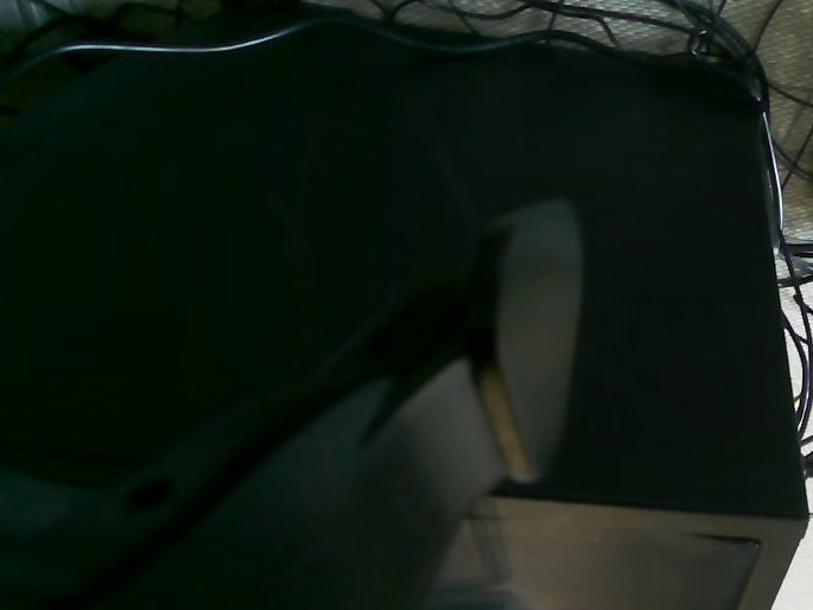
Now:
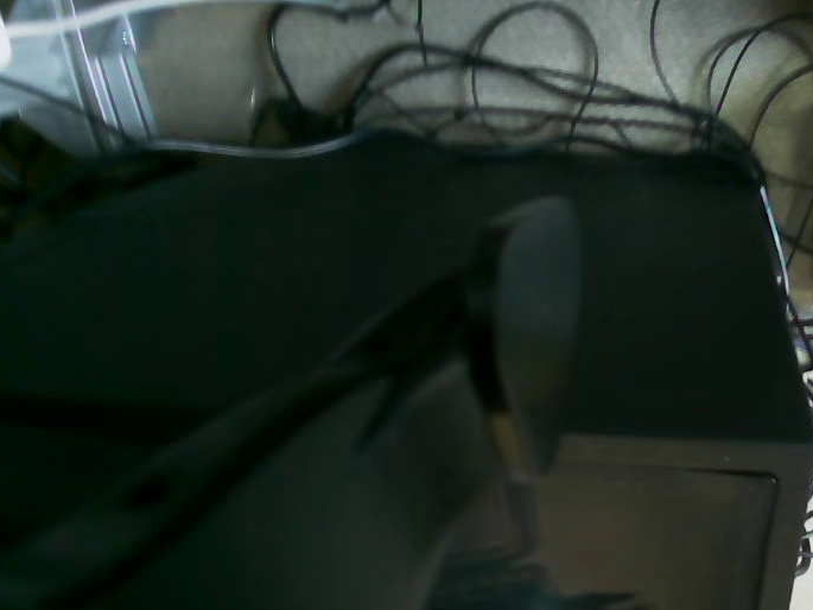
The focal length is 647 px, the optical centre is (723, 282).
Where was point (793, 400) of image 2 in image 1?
[785, 441]
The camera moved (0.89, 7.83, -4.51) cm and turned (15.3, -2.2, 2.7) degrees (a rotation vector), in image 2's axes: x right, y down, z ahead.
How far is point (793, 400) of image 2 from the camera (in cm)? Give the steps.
Match in image 1: (785, 441)
Lens distortion: small
With the camera's turn undone = (785, 441) rotated by (-15.3, 2.2, -2.7) degrees = (831, 639)
Shift in y = 639 − 400 = 239 px
Pixels from centre = 639 − 282 = 357 px
Depth = (focal length × move down − pixels from centre × move ahead) ÷ shift = (647 × 7.83 − 357 × (-4.51)) ÷ 239 = (5066.01 − (-1610.07)) ÷ 239 = 6676.08 ÷ 239 = 27.9 cm
